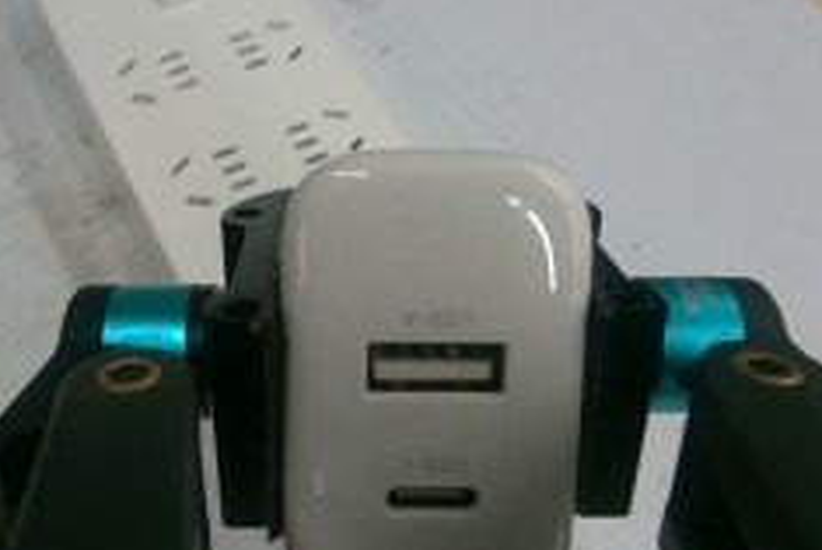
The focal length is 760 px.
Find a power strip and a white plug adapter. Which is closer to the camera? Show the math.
Power strip: at (225, 92), depth ≈ 24.4 cm
White plug adapter: at (438, 250), depth ≈ 8.7 cm
Comparison: 8.7 < 24.4
Closer to the camera: white plug adapter
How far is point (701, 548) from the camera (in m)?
0.07
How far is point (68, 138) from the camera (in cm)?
26.2
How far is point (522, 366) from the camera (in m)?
0.09
